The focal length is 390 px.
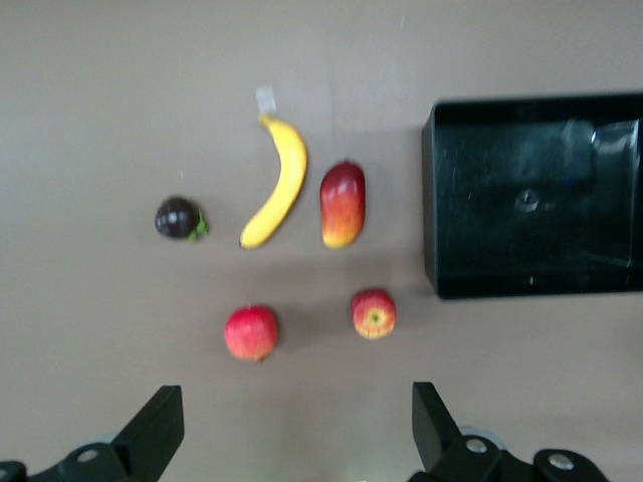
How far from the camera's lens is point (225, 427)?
0.65 metres

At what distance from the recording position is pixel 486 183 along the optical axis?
0.56 metres

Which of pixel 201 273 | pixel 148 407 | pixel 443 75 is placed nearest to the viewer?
pixel 148 407

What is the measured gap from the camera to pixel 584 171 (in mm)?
554

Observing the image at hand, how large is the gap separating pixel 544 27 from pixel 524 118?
0.411 ft

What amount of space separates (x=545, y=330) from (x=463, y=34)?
1.494 ft

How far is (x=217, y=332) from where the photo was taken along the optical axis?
0.62 m

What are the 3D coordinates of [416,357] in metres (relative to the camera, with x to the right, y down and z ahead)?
(0.146, 0.179, 0.619)

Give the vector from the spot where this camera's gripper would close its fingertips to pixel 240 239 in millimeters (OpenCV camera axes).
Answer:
(-111, -71, 401)

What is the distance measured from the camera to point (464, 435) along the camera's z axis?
4.30 inches

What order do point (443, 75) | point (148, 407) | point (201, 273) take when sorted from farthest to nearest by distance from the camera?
point (201, 273) → point (443, 75) → point (148, 407)

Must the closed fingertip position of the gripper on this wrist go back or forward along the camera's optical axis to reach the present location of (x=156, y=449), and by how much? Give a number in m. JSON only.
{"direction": "back", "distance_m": 0.038}

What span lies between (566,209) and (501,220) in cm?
9.4

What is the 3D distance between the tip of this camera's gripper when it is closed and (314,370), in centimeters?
48.4

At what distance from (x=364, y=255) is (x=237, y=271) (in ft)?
0.64

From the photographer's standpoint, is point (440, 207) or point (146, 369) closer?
point (440, 207)

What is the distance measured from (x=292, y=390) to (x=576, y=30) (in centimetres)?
66.7

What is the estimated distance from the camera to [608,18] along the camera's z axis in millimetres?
517

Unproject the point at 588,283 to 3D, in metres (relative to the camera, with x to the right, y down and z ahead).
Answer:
(0.357, 0.052, 0.522)

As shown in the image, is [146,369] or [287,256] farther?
[146,369]

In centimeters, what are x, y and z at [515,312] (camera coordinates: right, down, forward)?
(29.6, 10.5, 60.0)

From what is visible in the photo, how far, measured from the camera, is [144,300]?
613 millimetres

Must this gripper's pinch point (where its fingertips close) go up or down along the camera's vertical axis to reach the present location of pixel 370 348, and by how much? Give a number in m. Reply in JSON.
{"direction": "down", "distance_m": 0.102}

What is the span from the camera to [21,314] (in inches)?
24.47

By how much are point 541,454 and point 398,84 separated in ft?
1.72

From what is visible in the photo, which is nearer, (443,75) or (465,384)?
(443,75)

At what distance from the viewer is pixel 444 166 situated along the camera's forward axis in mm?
558
